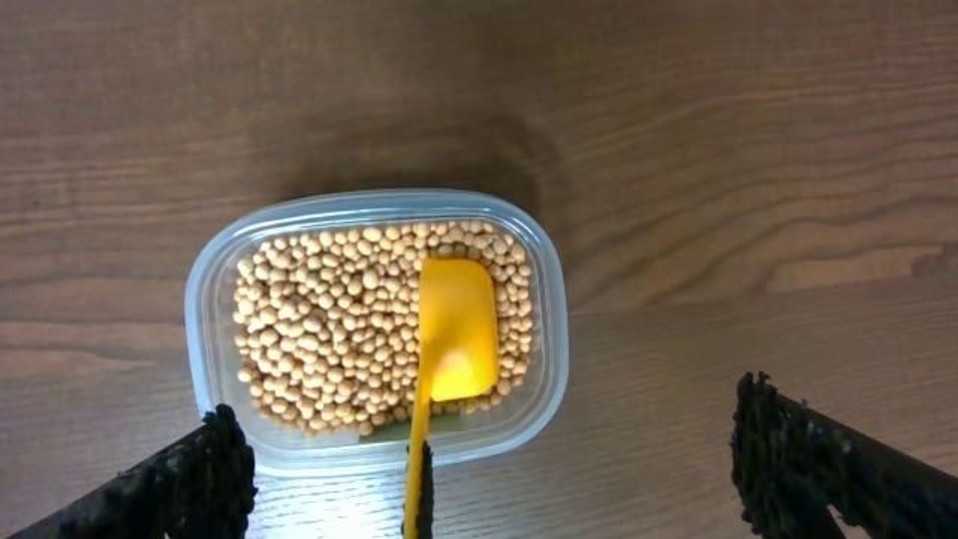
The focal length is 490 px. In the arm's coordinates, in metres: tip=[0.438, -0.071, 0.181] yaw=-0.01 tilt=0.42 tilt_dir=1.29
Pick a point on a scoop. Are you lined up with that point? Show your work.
Scoop: at (457, 298)
Spot straight below the gripper: (442, 342)
Gap right in the image ≈ 0.006 m
Gap up in the image ≈ 0.019 m
Image right, in the arm's axes = (cos(yaw), sin(yaw)) = (cos(-0.01), sin(-0.01)) = (1.000, -0.010)
Image up, in the arm's axes = (-sin(yaw), cos(yaw)) = (0.010, 1.000)
Move = gap right · image right + gap up · image up = 0.006 · (1.000, -0.010) + 0.019 · (0.010, 1.000) = (0.006, 0.019) m
Target = tip + move = (0.438, -0.071) + (0.006, 0.019) = (0.444, -0.052) m
Distance to move = √(0.006² + 0.019²) = 0.01992 m
Lined up (within 0.02 m)? 0.01992 < 0.02, so yes
